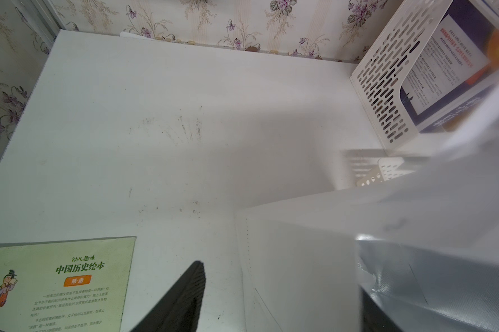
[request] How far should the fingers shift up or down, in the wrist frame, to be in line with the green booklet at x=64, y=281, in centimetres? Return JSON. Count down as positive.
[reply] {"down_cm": 16.0}
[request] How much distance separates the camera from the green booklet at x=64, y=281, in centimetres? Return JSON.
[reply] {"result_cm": 25.2}
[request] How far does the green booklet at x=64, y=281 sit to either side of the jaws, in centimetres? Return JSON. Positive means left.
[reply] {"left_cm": 27.0}
